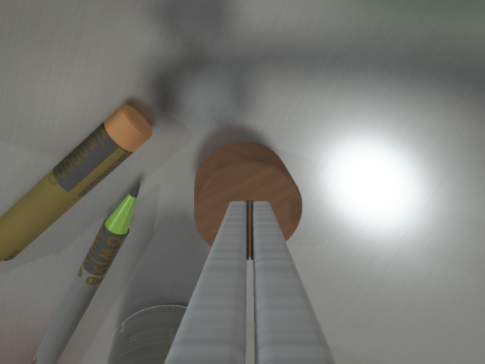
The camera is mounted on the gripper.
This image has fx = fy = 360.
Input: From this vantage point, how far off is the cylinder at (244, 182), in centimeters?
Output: The depth is 15.1 cm.
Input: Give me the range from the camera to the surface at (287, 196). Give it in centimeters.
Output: I'd say 15.6 cm.
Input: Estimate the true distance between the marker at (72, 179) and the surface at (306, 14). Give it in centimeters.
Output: approx 12.3 cm
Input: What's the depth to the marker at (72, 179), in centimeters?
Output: Close to 15.4 cm.
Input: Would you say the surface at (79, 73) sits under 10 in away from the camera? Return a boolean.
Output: True
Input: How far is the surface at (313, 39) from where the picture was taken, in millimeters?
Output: Somewhere near 158 mm.
